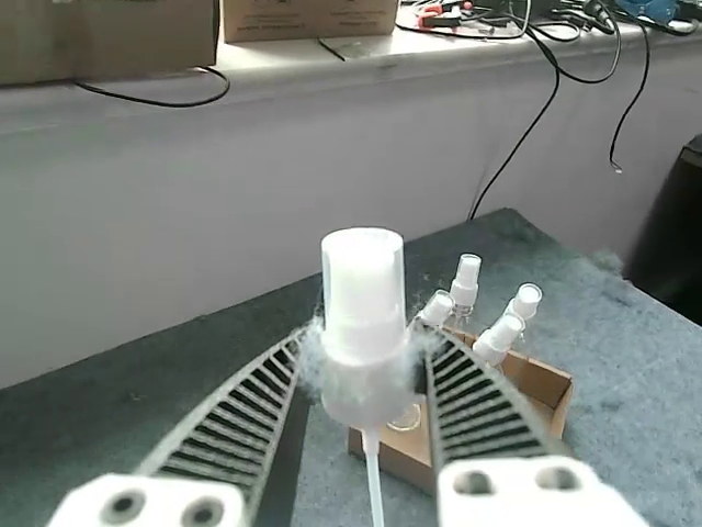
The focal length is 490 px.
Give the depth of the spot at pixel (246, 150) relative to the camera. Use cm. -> 47.0 cm
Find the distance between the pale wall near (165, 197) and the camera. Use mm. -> 448 mm
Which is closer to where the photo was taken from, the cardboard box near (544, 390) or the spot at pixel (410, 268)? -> the cardboard box near (544, 390)
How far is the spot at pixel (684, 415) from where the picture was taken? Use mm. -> 487 mm
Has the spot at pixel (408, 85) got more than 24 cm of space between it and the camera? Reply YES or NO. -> YES
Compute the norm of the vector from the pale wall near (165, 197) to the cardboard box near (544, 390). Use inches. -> 15.6 in
